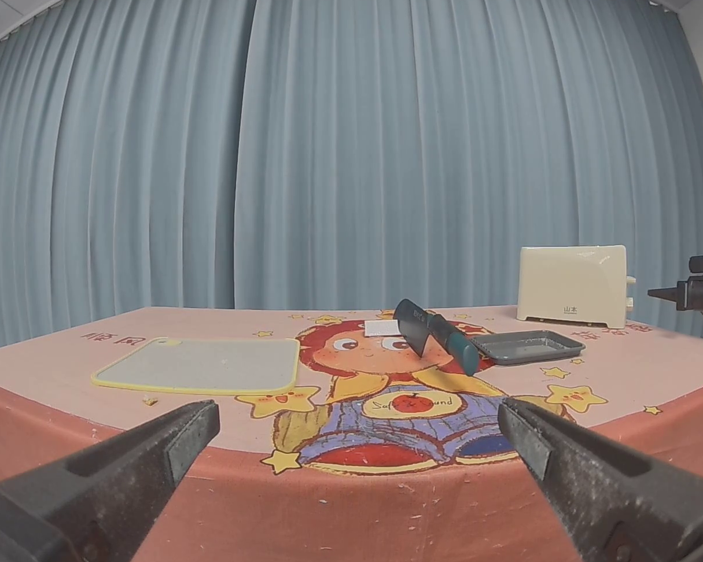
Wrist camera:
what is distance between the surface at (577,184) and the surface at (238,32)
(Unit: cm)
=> That's roughly 181 cm.
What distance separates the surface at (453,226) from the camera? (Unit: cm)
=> 125 cm from the camera.
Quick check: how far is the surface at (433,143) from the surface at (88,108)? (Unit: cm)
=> My estimate is 183 cm.
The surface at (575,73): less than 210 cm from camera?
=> Yes.
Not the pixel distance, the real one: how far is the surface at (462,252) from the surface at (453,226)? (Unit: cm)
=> About 12 cm, straight-line.
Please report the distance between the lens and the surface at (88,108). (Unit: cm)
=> Approximately 116 cm.
